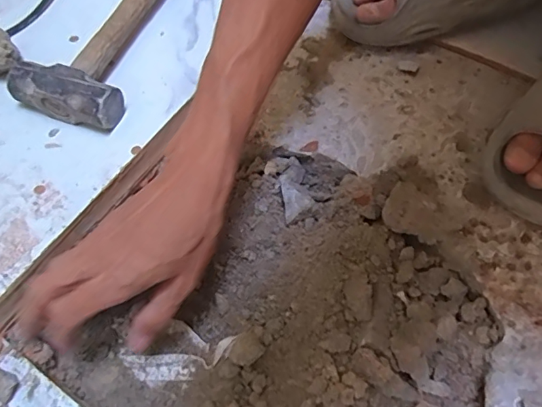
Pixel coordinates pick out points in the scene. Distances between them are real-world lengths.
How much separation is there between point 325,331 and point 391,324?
5.4 cm

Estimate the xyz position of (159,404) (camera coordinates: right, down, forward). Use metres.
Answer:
(-0.096, 0.172, 0.410)

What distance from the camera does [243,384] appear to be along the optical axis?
0.401 meters

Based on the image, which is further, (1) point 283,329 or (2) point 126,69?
(2) point 126,69

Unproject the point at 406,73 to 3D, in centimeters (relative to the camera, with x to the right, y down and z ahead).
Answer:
(14.7, -14.2, 52.5)

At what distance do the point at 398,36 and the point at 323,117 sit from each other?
0.127 meters

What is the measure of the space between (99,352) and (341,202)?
0.255 m

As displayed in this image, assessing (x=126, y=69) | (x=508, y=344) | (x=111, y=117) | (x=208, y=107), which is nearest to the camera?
(x=208, y=107)

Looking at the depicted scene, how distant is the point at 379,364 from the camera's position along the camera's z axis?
1.207 ft

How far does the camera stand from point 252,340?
1.279 ft

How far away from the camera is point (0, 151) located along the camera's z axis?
1.409ft

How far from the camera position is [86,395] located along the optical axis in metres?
0.401

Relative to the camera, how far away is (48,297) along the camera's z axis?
13.45 inches

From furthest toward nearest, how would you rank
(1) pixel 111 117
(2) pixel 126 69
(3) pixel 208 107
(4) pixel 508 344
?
(2) pixel 126 69
(1) pixel 111 117
(4) pixel 508 344
(3) pixel 208 107

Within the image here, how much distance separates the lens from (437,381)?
0.398 meters

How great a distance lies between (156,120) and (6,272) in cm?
18.3

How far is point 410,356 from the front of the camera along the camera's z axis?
0.372 m

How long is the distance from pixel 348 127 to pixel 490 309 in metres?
0.214

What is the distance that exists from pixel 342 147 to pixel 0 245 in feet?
1.056

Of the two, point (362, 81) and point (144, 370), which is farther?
point (362, 81)

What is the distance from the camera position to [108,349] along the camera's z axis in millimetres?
422

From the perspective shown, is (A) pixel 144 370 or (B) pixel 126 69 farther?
(B) pixel 126 69

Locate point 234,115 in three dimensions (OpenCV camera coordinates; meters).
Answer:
(-0.027, -0.064, 0.344)
